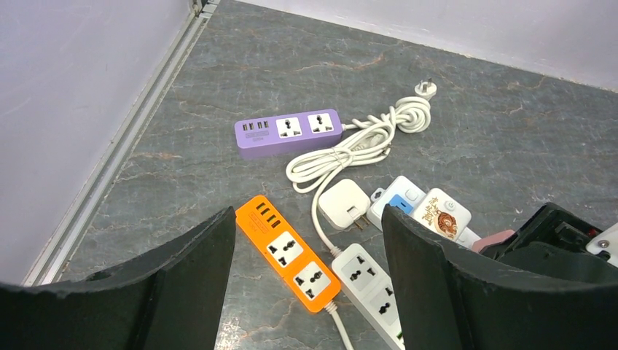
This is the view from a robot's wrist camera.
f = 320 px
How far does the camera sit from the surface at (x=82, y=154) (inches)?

It's roughly 18.0 inches from the lens.

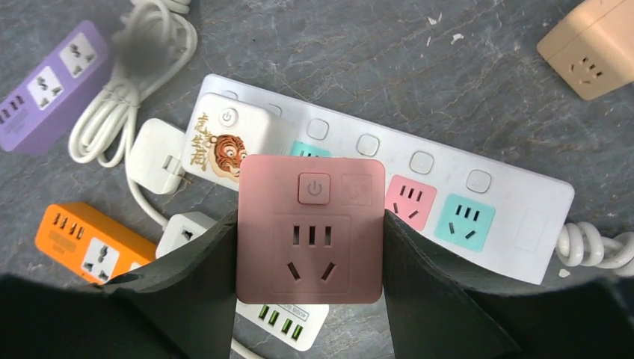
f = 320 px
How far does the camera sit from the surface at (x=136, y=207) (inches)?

It's roughly 12.8 inches from the lens.

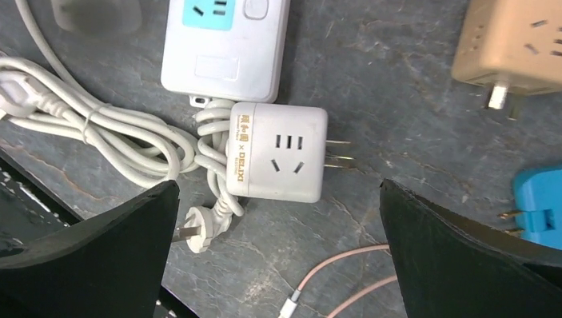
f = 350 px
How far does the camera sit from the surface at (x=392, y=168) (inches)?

It's roughly 9.9 inches from the lens.

